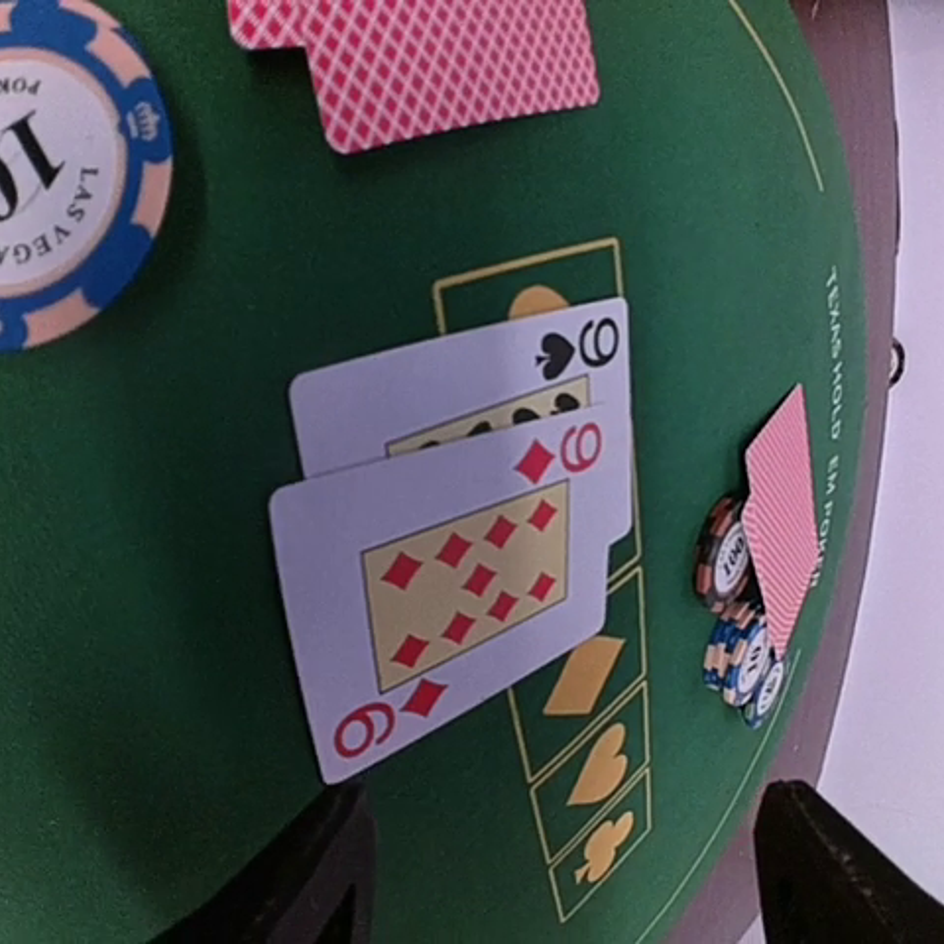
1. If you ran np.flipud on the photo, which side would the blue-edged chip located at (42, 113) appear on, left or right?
left
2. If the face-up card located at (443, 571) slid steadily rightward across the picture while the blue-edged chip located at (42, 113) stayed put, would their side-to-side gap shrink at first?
no
